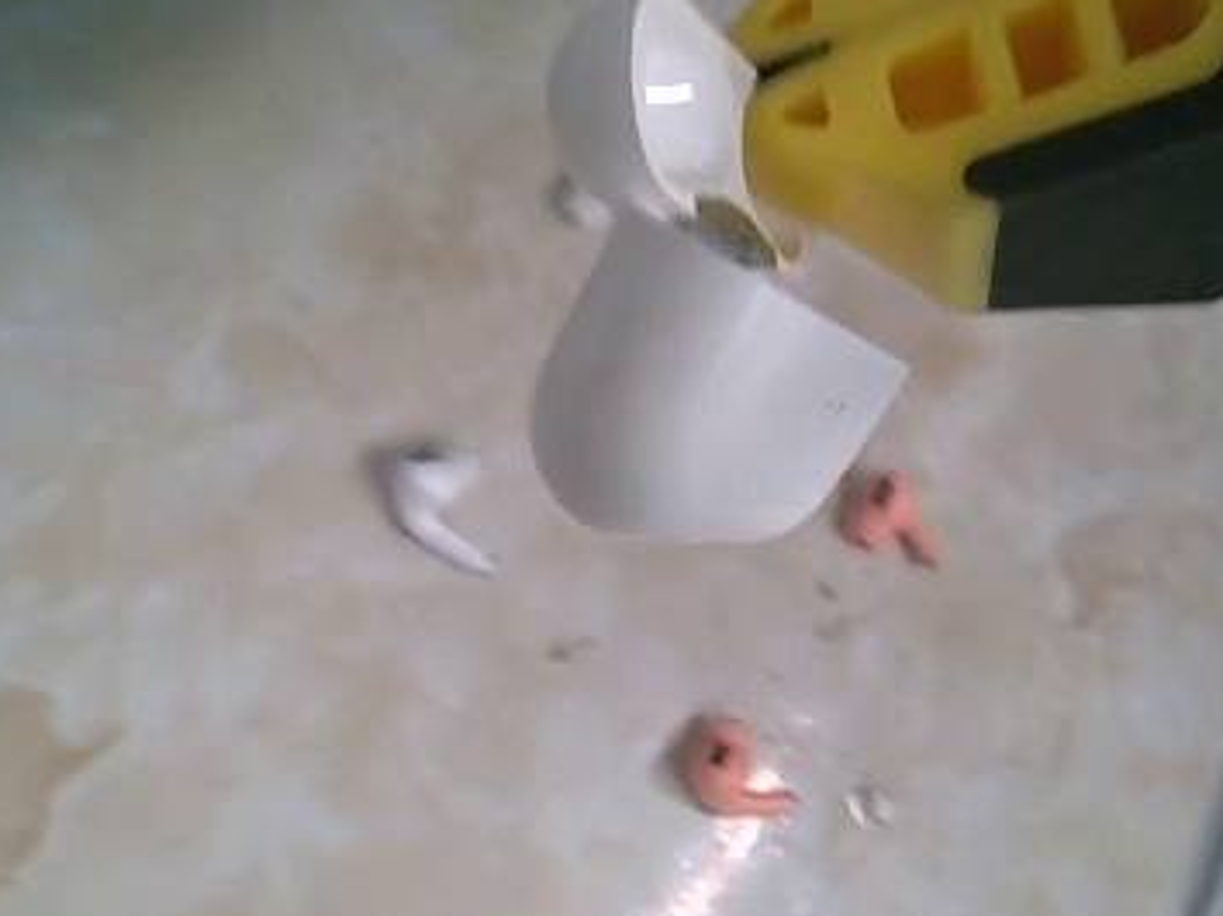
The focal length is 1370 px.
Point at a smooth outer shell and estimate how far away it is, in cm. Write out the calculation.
Pixel: (703, 409)
Edge pixels: (638, 535), (772, 277)
Span in pixels = sqrt((772 - 638)^2 + (535 - 277)^2) = 291 px
Physical span ≈ 2.8 cm
Depth = focal length * physical span / span in pixels = 1370 * 2.8 / 291 = 13.2 cm
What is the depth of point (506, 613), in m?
0.32
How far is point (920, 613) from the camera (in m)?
0.38
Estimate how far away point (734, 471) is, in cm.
13.5
